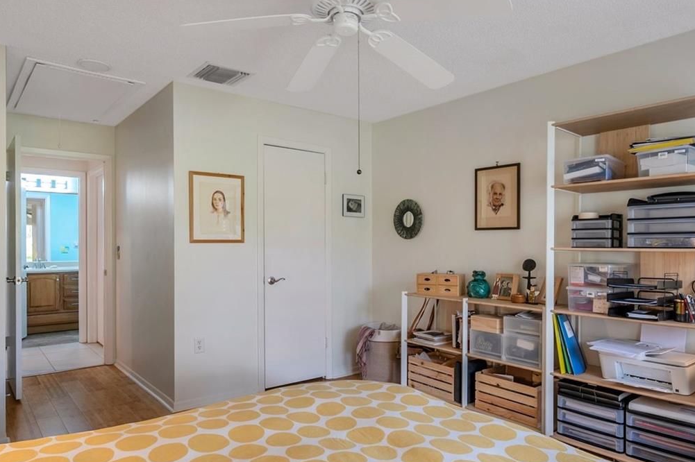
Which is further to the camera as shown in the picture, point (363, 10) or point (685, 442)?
point (685, 442)

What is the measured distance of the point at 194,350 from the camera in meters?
3.58

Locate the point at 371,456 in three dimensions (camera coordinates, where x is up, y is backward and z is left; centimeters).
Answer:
(-67, -142, -7)

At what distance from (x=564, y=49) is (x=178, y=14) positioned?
2.17 meters

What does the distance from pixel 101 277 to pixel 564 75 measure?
16.4 ft

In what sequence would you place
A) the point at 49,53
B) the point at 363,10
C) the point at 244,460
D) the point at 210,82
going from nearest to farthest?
1. the point at 244,460
2. the point at 363,10
3. the point at 49,53
4. the point at 210,82

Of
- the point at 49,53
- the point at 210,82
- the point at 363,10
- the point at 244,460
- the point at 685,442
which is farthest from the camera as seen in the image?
the point at 210,82

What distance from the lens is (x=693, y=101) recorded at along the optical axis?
243cm

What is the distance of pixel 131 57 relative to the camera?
311cm

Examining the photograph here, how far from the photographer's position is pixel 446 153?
158 inches

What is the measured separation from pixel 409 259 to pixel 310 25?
228 cm

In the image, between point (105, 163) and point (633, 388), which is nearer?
point (633, 388)

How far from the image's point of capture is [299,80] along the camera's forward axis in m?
2.42

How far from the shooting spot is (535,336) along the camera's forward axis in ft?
10.1

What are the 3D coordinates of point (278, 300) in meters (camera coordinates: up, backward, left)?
(-0.59, -4.06, 0.57)

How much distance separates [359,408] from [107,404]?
9.07ft

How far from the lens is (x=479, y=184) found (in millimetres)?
3740

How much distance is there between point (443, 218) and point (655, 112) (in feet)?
5.71

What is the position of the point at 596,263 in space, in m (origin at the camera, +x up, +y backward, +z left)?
(-0.21, -3.07, -1.58)

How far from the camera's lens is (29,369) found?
15.6ft

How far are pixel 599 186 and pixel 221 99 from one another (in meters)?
2.71

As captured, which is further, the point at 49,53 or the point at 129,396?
the point at 129,396

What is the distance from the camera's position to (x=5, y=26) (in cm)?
267
